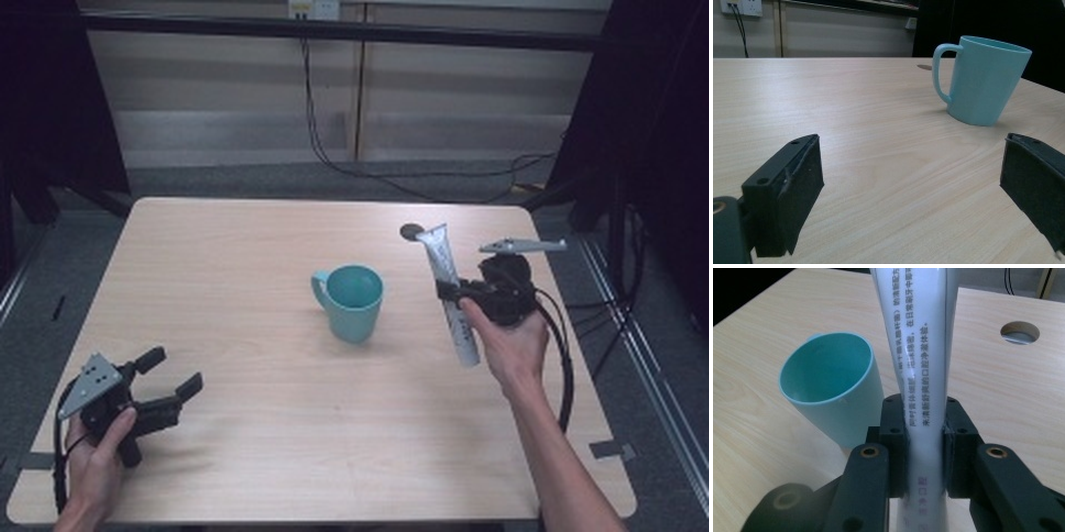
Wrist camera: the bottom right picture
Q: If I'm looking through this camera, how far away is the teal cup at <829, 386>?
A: Approximately 27.3 centimeters.
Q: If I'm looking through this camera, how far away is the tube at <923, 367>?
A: Approximately 7.7 centimeters.
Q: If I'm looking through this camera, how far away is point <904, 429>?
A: Approximately 8.1 centimeters.
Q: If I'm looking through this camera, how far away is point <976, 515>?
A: Approximately 7.6 centimeters.
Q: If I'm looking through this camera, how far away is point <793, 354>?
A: Approximately 22.7 centimeters.
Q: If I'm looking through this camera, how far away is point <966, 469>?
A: Approximately 8.0 centimeters.
